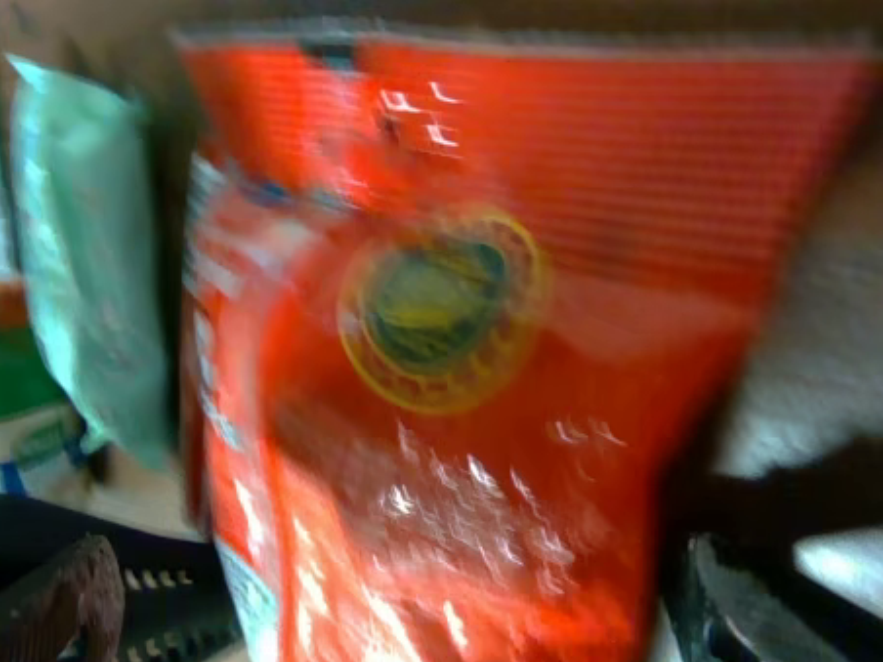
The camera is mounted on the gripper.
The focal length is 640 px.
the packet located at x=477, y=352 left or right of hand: Right
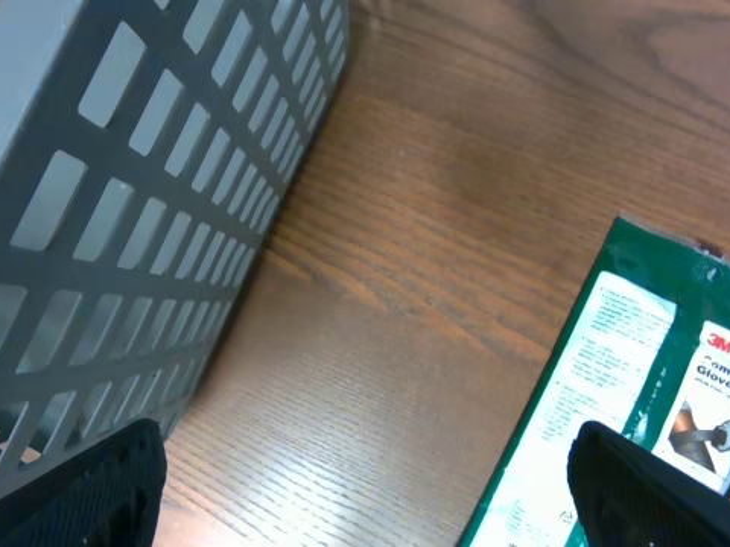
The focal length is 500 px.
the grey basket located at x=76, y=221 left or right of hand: Left
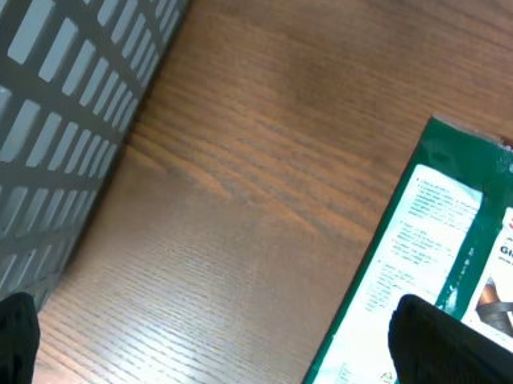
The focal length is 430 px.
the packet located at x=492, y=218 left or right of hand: Right
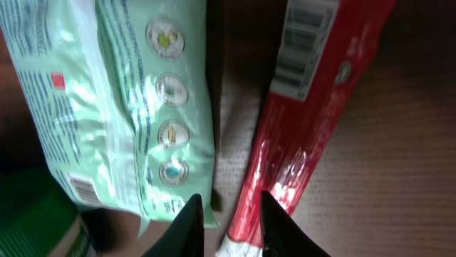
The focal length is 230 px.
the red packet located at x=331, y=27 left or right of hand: Right
